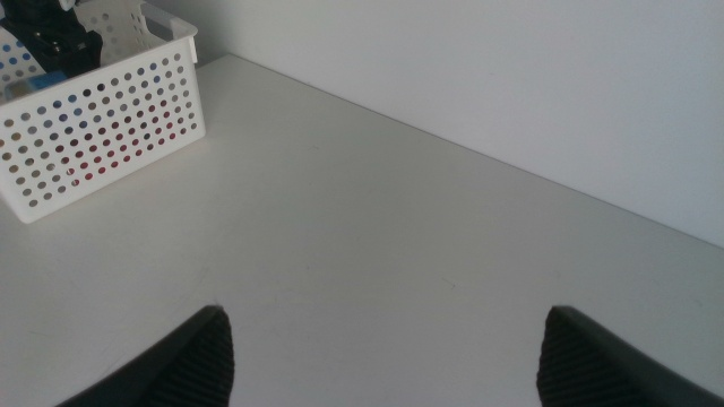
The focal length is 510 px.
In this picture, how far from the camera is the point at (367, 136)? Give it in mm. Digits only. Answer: 696
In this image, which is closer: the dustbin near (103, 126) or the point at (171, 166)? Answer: dustbin near (103, 126)
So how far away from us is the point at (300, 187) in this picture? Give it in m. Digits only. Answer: 0.617
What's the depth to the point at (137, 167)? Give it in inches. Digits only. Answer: 24.4
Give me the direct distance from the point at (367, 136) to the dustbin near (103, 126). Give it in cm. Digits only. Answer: 31.9
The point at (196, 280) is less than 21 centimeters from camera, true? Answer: No.
